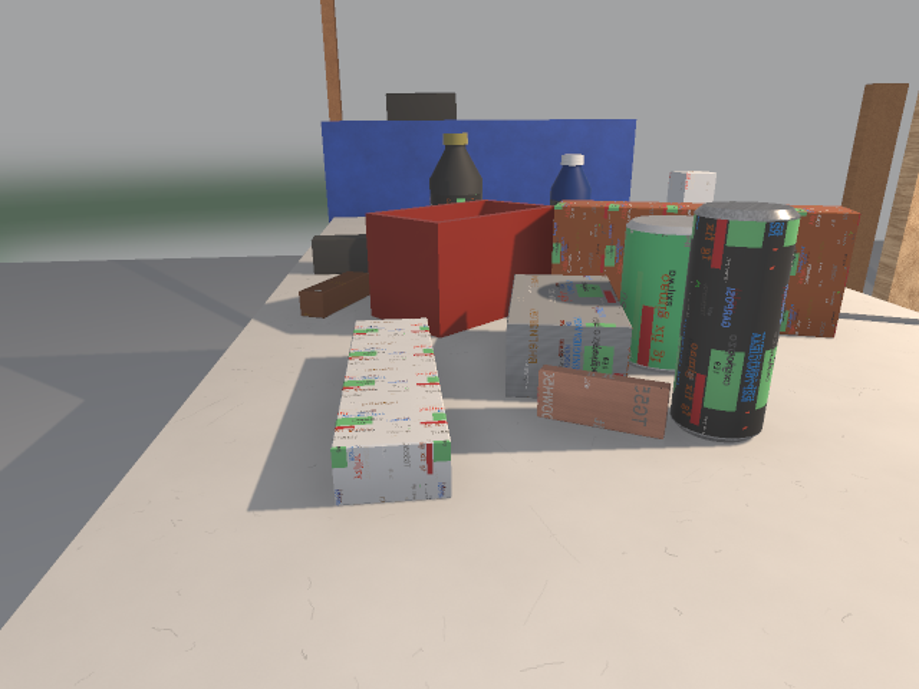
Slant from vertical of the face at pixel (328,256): 0°
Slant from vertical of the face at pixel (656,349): 0°
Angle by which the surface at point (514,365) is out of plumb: 0°
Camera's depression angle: 19°
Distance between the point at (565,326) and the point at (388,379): 12cm
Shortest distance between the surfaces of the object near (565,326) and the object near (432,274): 3cm
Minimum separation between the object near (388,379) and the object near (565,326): 5cm
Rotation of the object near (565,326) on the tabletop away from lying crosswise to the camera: 83°
